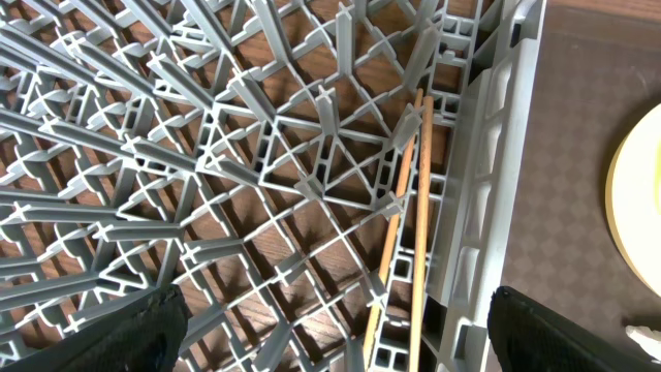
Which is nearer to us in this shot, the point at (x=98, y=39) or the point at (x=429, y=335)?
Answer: Pretty sure it's the point at (x=429, y=335).
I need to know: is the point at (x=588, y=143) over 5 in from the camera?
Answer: yes
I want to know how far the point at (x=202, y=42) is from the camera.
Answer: Its depth is about 11.3 in.
